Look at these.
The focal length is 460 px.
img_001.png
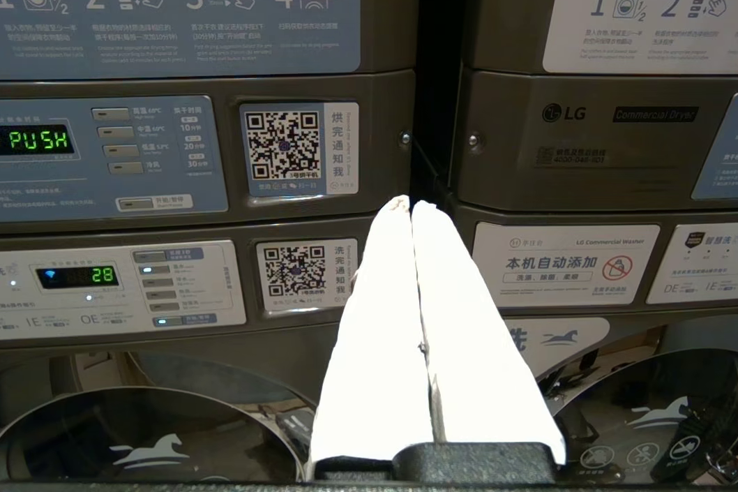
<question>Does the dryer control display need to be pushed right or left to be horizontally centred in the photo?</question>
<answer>Right</answer>
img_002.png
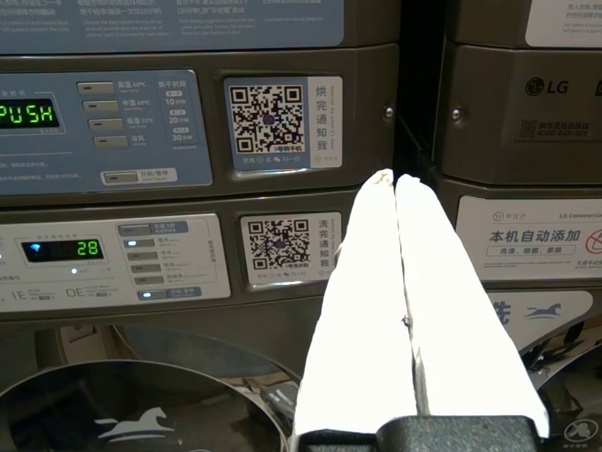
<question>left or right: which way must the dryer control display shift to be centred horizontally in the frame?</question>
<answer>Right</answer>
